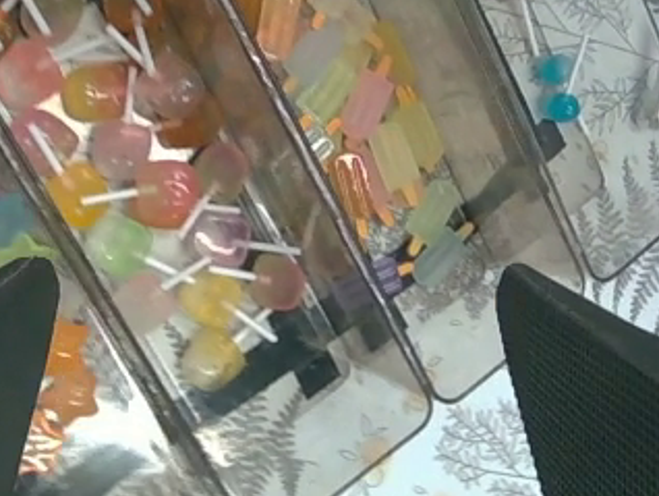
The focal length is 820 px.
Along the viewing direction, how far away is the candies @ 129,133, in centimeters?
Approx. 28.6cm
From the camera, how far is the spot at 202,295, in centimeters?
Approx. 30.6cm
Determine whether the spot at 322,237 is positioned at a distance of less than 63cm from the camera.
Yes
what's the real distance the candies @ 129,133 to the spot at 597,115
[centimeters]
Approx. 22.7cm
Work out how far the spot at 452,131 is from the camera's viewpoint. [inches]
Approx. 13.4in
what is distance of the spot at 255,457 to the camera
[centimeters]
Approx. 33.1cm
